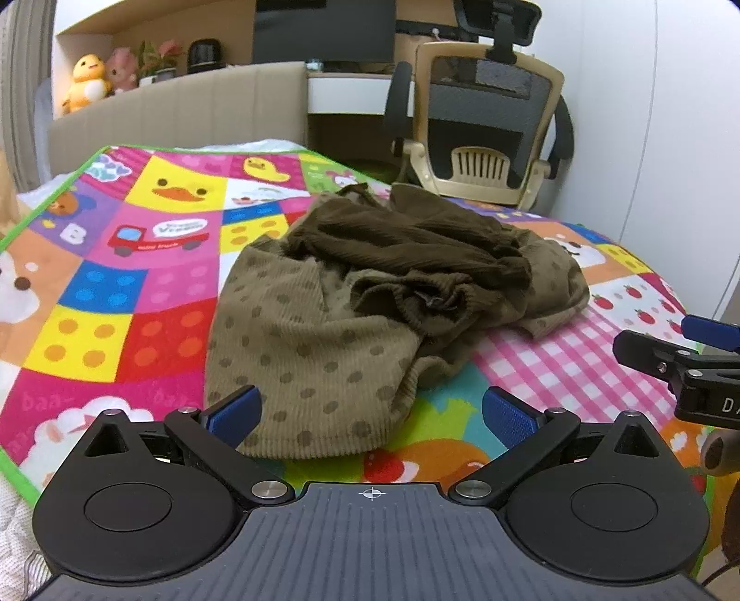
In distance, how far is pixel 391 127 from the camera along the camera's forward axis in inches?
36.11

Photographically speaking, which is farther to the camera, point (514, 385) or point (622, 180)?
point (622, 180)

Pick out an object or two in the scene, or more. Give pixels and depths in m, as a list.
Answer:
- colourful patchwork mat (116, 286): 0.321 m

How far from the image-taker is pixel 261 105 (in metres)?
1.126

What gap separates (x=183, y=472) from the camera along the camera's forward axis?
0.195 feet

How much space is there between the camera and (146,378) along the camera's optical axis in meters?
0.231

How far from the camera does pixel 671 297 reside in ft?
1.290

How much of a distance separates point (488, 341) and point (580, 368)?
0.090 m

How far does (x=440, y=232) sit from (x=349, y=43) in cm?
155.0

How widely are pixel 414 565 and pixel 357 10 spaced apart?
74.17 inches

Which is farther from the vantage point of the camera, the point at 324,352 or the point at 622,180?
the point at 622,180

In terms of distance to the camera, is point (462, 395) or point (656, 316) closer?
point (462, 395)

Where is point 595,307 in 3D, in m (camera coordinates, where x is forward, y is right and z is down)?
(0.348, 0.258, 0.001)

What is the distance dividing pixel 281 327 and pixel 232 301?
63 mm

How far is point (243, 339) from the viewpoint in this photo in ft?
0.816

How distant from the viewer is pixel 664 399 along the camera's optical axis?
22.8 centimetres

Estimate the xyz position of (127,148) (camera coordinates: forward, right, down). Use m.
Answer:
(0.530, -0.516, -0.329)

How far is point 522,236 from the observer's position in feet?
1.263
